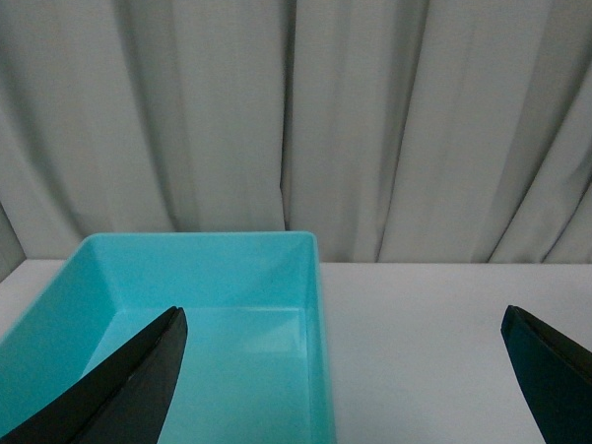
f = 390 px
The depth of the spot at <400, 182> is 18 inches.
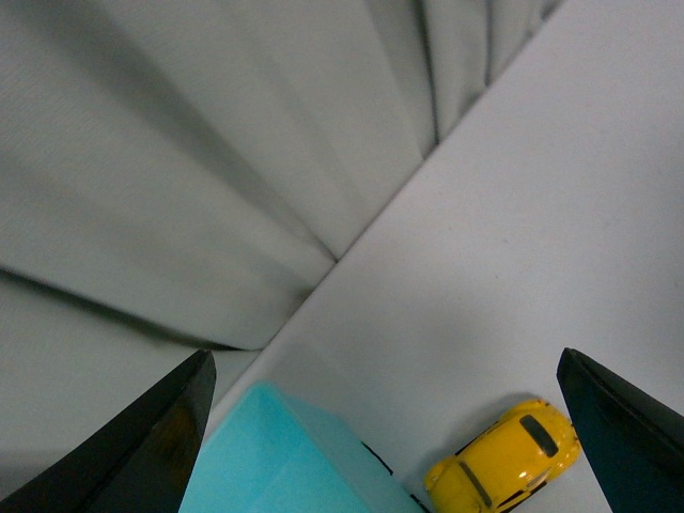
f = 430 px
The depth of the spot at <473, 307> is 13 inches.
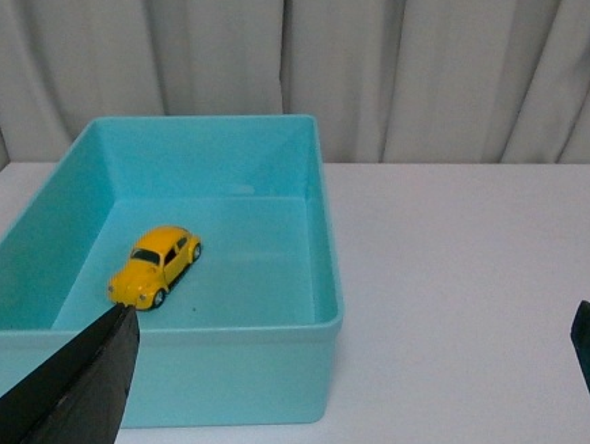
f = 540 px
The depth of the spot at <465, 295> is 19 inches.
